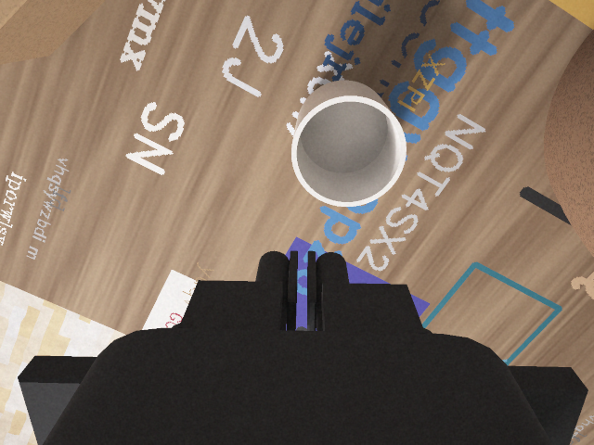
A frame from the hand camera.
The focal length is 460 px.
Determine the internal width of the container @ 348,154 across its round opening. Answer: approx. 0.046 m
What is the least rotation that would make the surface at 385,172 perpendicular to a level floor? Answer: approx. 0 degrees
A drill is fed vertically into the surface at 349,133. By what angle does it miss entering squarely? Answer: approx. 0 degrees
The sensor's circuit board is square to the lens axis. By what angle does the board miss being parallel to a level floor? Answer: approx. 25 degrees
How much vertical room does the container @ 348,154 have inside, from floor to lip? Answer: approx. 0.041 m
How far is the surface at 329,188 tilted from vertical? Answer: approx. 0 degrees
